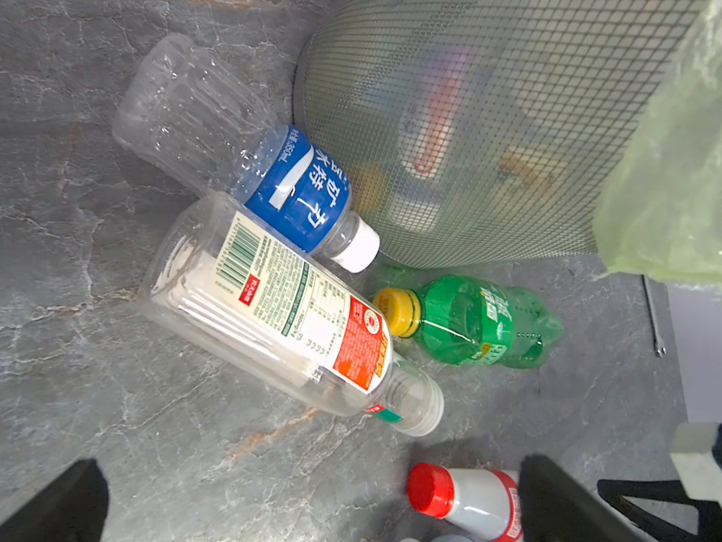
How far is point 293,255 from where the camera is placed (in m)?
0.204

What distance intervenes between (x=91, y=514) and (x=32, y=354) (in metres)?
0.136

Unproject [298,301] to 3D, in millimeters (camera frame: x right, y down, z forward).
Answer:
(-31, 13, 201)

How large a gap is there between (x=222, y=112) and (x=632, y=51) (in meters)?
0.160

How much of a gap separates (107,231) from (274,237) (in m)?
0.095

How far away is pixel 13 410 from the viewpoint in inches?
6.90

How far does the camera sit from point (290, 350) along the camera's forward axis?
0.649 ft

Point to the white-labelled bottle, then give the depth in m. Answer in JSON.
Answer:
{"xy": [280, 318], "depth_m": 0.192}

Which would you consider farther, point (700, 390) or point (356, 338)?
point (700, 390)

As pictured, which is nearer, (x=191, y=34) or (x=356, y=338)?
(x=356, y=338)

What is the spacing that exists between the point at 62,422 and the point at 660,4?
0.276m

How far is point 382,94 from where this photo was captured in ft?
0.749

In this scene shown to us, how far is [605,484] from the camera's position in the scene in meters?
0.349

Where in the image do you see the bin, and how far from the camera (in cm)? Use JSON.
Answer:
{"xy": [537, 43], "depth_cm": 16.2}

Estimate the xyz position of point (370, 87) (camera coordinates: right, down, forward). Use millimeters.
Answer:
(4, -97, 234)

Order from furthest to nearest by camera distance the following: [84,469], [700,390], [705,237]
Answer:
[700,390]
[705,237]
[84,469]

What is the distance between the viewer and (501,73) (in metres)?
0.178

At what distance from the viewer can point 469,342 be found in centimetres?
30.4

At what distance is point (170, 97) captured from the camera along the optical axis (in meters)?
0.180
